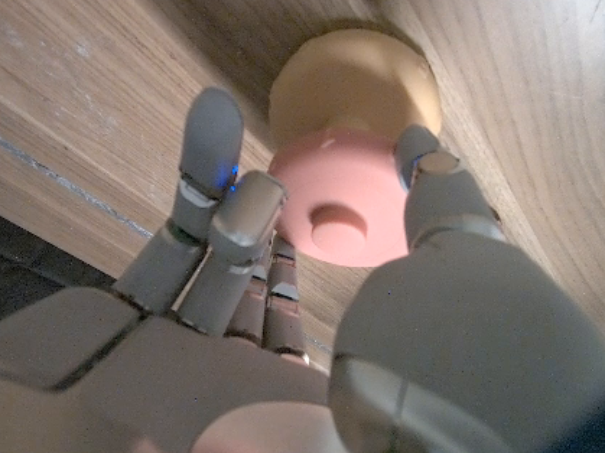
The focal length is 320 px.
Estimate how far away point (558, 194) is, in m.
0.186
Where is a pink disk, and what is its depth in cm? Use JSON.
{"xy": [342, 207], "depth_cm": 13.4}
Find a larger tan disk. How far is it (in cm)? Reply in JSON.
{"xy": [351, 88], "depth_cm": 14.4}
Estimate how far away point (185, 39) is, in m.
0.178
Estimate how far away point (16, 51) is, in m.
0.223
